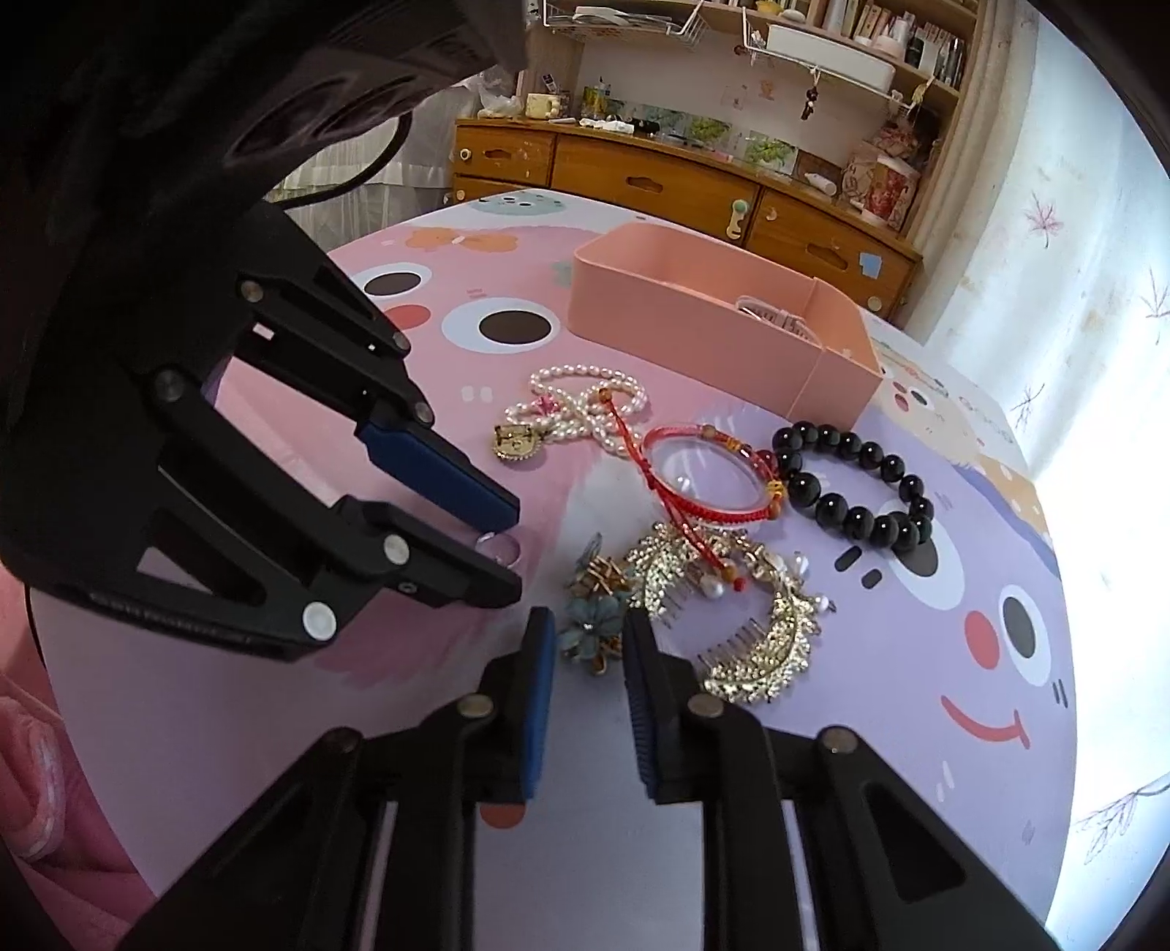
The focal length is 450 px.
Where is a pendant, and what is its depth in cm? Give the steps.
Location: (513, 444)
Edges: (493, 443), (541, 443)
Apparent span = 541 − 493 = 48 px
Actual span ≈ 2.0 cm
Distance from the camera = focal length × actual span / apparent span = 450 × 2.0 / 48 = 18.8 cm
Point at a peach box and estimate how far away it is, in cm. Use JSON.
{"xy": [656, 292], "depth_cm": 20.5}
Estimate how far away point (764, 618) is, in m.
0.147
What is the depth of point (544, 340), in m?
0.237
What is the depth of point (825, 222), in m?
0.652
